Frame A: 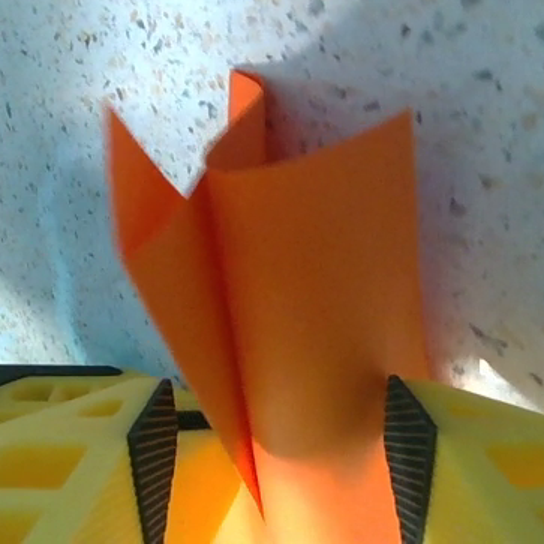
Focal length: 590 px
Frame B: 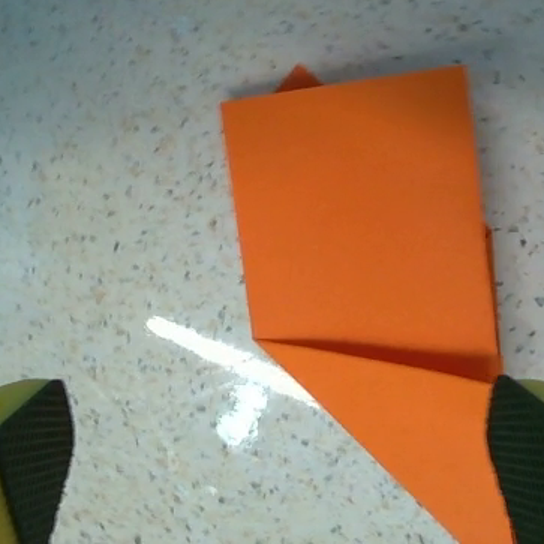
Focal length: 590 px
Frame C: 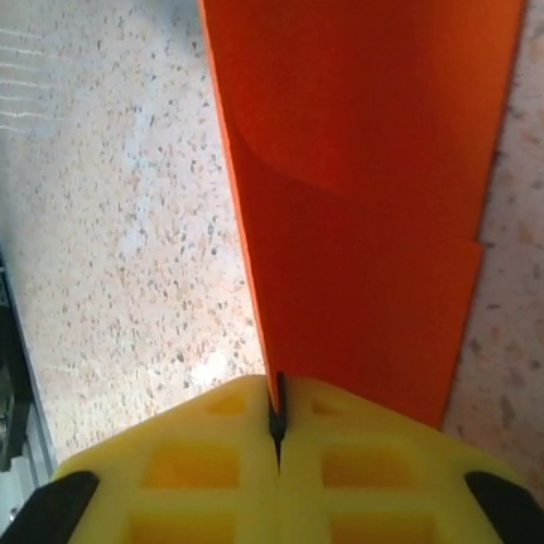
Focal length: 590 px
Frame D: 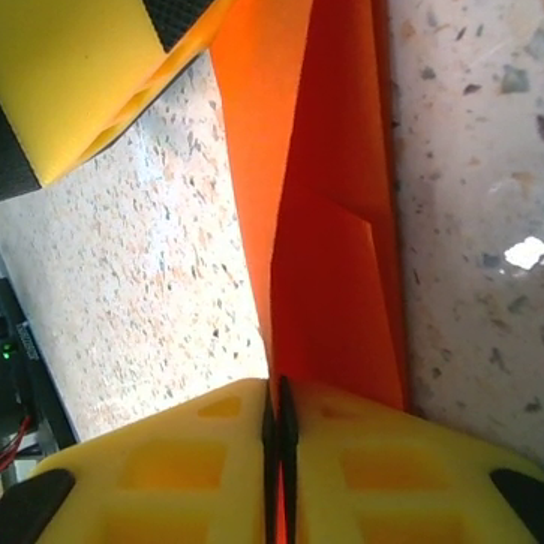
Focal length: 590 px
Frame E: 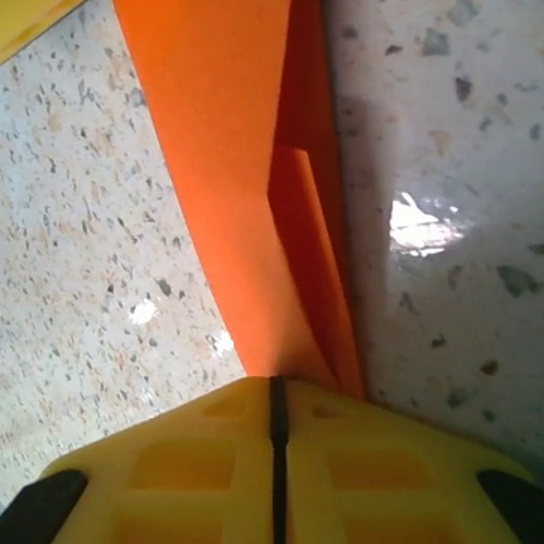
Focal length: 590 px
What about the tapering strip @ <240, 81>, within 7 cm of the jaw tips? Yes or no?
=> yes
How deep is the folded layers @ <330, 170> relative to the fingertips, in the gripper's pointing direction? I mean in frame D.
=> 0.6 cm
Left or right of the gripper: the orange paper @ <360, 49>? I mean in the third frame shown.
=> right
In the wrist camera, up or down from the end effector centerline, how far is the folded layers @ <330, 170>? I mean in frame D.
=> up 3.9 cm
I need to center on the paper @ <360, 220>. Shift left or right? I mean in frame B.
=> right
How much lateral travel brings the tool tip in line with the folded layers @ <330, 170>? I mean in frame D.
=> right 0.7 cm
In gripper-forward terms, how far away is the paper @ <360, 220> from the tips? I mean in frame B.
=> 11.3 cm
